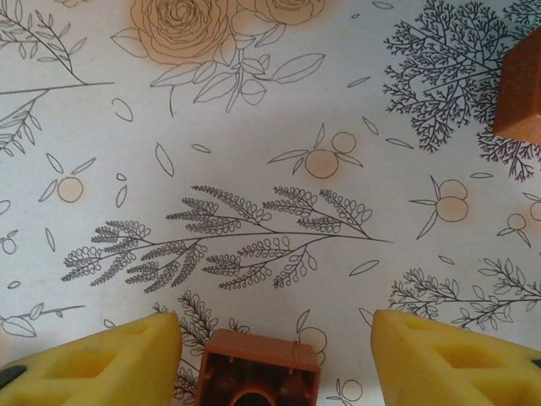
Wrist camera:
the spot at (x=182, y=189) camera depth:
11.6 centimetres
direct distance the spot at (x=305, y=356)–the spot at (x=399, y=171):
6.9 centimetres
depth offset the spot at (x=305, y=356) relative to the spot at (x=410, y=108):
-2.5 centimetres
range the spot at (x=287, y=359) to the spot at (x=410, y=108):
9.3 centimetres
